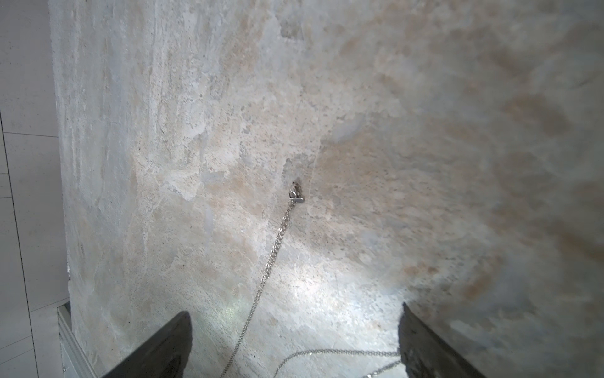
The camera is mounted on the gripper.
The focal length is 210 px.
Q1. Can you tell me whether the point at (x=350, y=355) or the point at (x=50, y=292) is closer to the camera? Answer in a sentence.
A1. The point at (x=350, y=355) is the nearer one.

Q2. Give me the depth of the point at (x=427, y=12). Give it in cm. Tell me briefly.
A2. Somewhere near 7.8 cm.

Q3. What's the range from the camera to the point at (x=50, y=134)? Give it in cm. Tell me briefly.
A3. About 36.1 cm.

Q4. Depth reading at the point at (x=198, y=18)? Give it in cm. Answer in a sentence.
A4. The depth is 13.7 cm.

